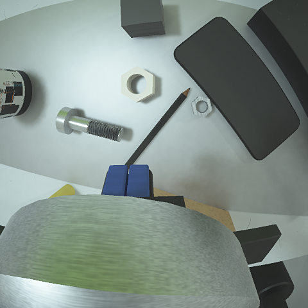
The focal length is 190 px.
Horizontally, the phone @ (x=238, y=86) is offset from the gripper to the right.
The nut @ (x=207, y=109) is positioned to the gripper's right.
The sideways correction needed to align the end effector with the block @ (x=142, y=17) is 0.006 m right.
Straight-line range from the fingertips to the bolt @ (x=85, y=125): 0.118 m.
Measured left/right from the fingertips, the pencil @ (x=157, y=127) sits 0.021 m right.
